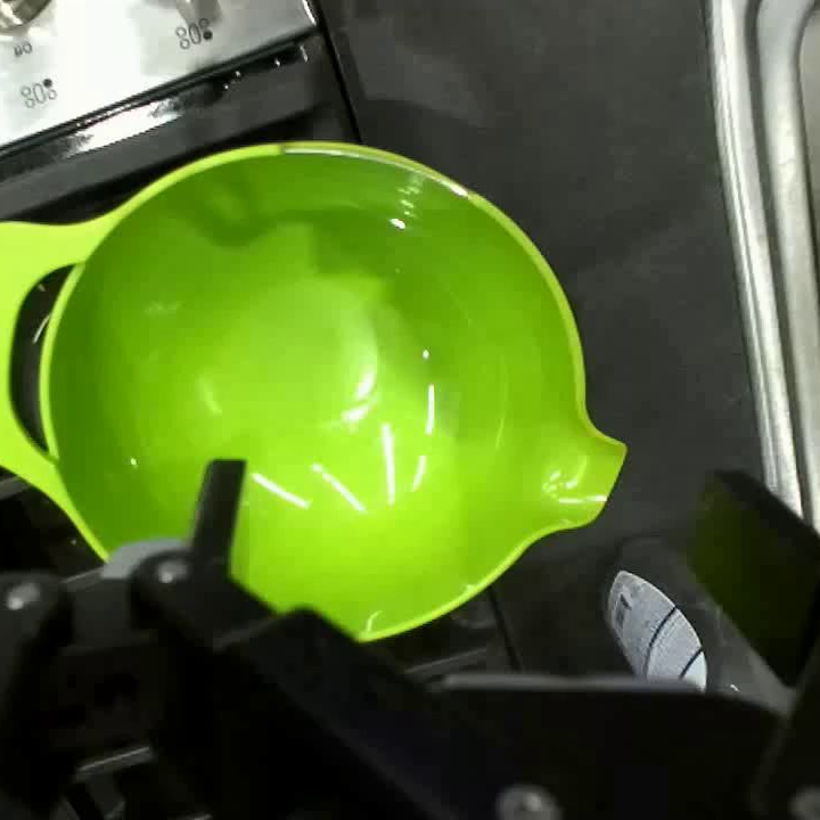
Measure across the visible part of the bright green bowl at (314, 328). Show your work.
Physical size ≈ 19.4 cm
Edges: (29, 481), (569, 311)
Size in the image = √((569 - 29)² + (481 - 311)²) = 566 px
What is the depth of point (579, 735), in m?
0.09
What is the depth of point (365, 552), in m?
0.35
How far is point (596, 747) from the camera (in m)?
0.09
